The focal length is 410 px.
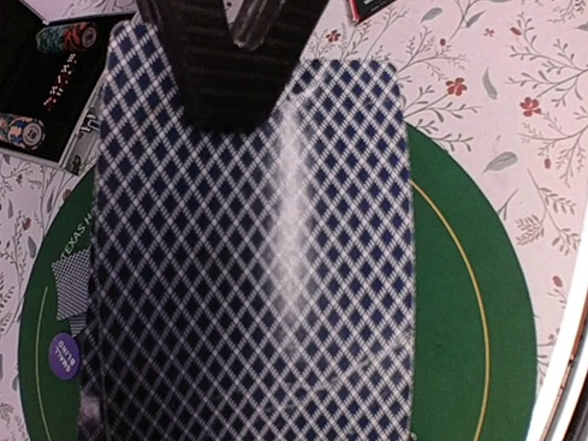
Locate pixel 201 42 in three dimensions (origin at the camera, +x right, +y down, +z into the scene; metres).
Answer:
(-0.015, -0.030, 0.063)

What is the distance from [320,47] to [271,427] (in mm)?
347

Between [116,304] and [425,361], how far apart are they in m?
0.24

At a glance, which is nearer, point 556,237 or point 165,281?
point 165,281

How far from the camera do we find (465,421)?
235 millimetres

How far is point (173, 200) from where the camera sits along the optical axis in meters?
0.07

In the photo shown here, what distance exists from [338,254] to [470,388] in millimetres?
226

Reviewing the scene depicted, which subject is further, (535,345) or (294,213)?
(535,345)

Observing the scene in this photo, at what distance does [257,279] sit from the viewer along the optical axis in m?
0.07

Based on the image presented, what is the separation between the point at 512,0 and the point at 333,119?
0.36 meters

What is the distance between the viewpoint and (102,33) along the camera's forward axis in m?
0.43

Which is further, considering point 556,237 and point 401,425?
point 556,237

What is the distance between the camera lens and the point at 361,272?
74 mm

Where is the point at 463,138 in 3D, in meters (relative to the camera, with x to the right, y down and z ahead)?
(0.130, -0.062, 0.292)

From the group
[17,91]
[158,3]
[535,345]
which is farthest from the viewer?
[17,91]

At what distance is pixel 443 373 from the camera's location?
0.820 ft

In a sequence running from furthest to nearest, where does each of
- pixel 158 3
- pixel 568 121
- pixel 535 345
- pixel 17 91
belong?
pixel 17 91 > pixel 568 121 > pixel 535 345 > pixel 158 3

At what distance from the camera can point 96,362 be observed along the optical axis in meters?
0.06

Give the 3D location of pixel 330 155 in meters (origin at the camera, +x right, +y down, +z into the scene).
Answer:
(0.007, -0.012, 0.076)

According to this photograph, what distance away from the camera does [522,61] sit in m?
0.29

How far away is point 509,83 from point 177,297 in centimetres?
32.4

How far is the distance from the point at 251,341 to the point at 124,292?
2.4cm

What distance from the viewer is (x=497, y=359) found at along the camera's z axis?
241 mm
